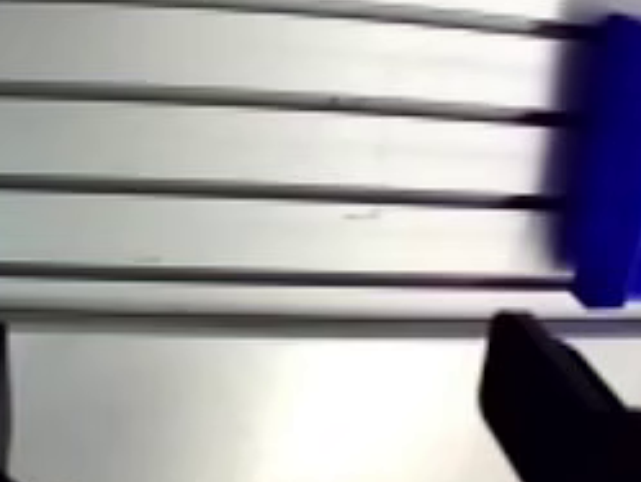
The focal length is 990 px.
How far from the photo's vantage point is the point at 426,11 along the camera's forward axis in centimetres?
51.6

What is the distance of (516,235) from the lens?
0.576 metres

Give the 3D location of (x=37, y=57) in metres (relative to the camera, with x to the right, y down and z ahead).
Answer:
(-0.139, -0.092, 0.471)

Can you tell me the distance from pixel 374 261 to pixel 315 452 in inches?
4.91

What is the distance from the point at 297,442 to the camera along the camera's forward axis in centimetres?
58.8

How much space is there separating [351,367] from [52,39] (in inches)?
9.89

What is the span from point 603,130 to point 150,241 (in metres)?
0.261

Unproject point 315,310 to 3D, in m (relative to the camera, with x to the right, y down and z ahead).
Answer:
(-0.003, 0.039, 0.565)

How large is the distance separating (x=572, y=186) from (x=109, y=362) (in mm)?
287

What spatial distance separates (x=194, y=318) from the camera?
1.801ft

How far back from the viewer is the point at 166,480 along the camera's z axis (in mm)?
578

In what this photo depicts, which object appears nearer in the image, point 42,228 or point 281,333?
point 42,228

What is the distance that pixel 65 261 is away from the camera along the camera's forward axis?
0.517 meters

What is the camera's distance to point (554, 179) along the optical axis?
56.8 cm

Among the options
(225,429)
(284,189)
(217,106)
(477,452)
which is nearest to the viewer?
(217,106)

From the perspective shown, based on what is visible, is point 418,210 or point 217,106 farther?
point 418,210

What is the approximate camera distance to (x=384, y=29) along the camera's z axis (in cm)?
50.9

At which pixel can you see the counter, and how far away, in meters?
(73, 55), 0.476 meters
